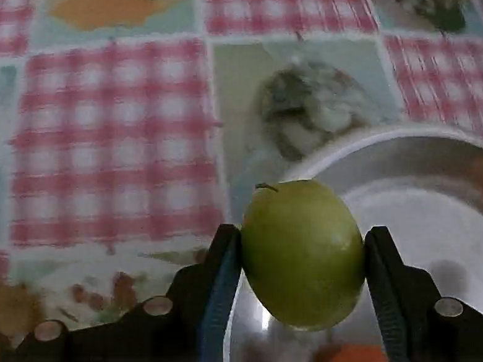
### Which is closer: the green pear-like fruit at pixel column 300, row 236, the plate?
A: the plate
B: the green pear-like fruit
B

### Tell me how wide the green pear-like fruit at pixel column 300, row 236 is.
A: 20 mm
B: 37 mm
B

